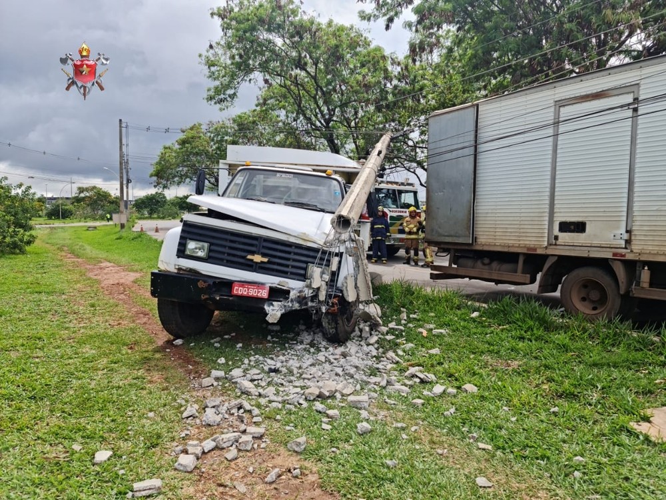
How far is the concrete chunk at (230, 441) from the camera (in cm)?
315.8
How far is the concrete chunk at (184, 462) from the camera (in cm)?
287.1
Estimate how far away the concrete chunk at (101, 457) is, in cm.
293.2
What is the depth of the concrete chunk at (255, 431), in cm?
330.0
